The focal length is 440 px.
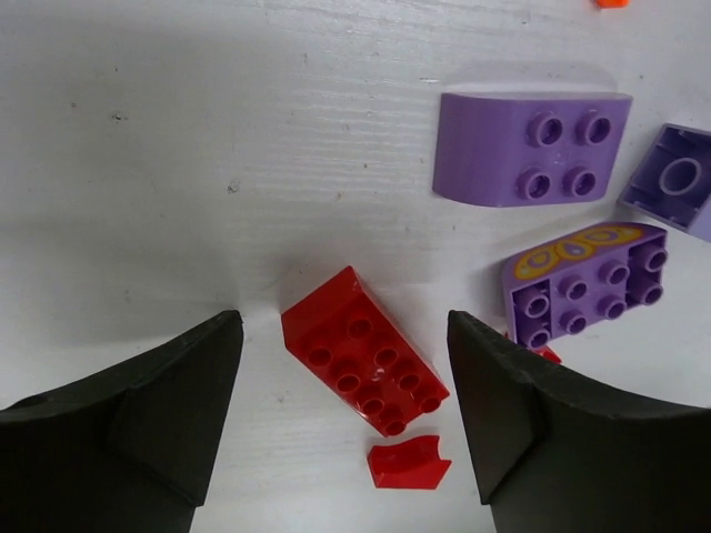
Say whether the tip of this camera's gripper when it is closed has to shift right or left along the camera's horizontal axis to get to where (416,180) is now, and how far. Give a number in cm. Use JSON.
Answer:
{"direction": "right", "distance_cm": 2.5}

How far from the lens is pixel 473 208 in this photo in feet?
0.503

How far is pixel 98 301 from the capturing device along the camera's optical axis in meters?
0.139

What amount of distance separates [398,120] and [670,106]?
0.100 m

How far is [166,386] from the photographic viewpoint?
94 mm

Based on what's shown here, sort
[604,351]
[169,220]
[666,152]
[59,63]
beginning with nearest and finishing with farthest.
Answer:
[59,63]
[169,220]
[666,152]
[604,351]

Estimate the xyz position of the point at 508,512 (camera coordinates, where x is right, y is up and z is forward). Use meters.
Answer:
(0.032, -0.051, 0.092)

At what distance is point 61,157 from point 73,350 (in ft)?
0.216

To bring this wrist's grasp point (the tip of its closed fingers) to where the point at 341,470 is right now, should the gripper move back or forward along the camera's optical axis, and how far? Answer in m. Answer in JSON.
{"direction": "forward", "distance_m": 0.056}

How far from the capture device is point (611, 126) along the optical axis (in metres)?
0.125

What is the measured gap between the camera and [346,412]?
0.188 m

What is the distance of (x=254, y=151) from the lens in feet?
0.419

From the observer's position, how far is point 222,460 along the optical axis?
0.185 m

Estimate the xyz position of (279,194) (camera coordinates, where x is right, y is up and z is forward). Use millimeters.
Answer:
(-25, 24, 135)

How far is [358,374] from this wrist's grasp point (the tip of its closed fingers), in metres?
0.020

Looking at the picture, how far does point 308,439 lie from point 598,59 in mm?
180

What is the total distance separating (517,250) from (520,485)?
0.101 meters

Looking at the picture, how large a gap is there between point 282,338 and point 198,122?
8.0 centimetres

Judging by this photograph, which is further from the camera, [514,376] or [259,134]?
[259,134]

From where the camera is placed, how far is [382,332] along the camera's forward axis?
0.482 ft

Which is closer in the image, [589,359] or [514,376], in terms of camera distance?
[514,376]

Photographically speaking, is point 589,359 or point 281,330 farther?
point 589,359

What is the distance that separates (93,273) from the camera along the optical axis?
134 mm

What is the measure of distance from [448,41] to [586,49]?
0.154 feet

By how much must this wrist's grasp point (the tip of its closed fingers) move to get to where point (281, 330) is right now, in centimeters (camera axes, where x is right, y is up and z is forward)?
(-2.2, -0.5, 1.0)

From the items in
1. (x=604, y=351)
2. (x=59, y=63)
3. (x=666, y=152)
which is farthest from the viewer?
(x=604, y=351)

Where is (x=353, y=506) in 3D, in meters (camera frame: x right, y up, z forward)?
(-0.002, -0.120, 0.221)
